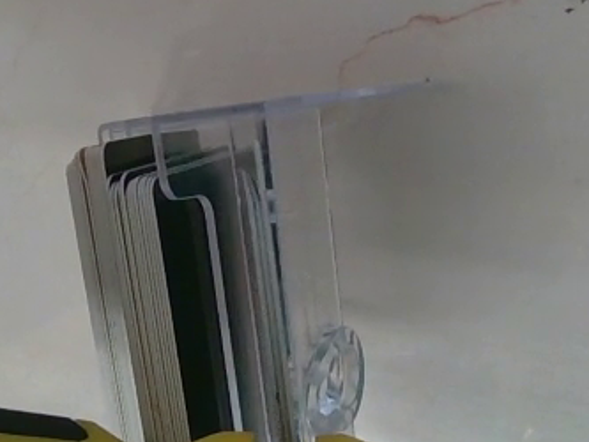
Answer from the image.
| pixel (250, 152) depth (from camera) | 12.6 centimeters. |
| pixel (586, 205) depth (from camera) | 17.6 centimeters. |
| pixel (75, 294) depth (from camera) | 26.8 centimeters. |
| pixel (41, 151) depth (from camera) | 26.0 centimeters. |
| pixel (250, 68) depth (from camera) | 21.2 centimeters. |
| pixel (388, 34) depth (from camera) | 19.1 centimeters. |
